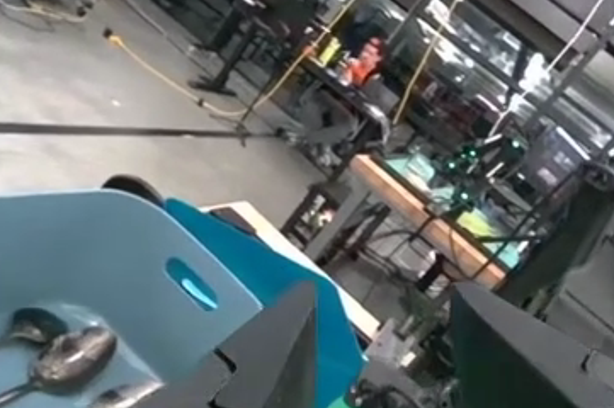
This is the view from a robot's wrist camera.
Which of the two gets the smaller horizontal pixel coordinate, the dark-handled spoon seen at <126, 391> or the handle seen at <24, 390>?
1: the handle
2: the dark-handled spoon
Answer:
1
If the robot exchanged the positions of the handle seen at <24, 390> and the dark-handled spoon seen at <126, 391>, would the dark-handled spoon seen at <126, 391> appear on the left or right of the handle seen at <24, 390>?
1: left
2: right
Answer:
1
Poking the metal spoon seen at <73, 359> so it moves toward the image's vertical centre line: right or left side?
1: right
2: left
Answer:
2
